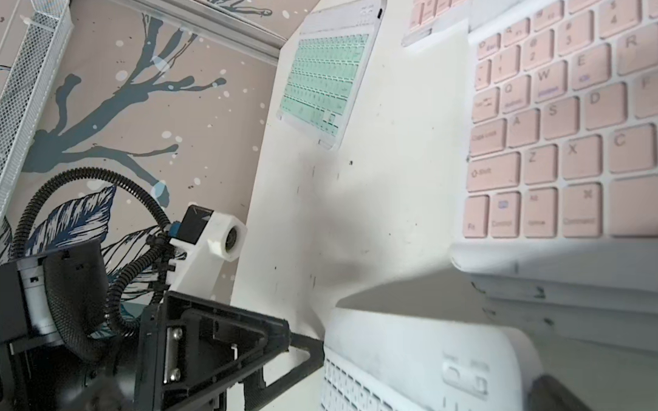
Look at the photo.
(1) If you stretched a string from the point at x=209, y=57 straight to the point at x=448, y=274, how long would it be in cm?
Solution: 62.2 centimetres
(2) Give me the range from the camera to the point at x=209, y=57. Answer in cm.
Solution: 71.6 centimetres
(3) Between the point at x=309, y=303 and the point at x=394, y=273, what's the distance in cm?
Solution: 13.2 centimetres
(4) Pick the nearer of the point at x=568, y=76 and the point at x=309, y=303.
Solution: the point at x=568, y=76
